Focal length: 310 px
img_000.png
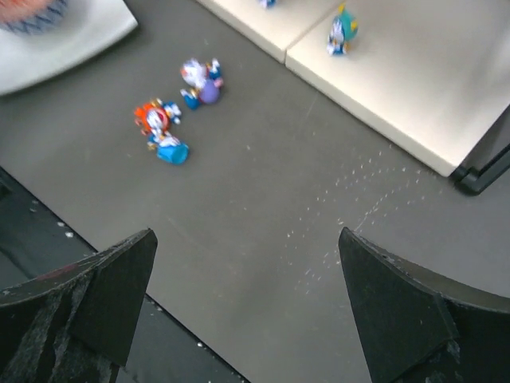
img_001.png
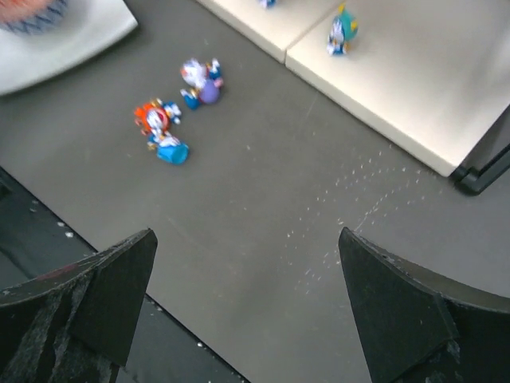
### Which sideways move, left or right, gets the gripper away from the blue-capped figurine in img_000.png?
left

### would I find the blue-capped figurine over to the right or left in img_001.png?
right

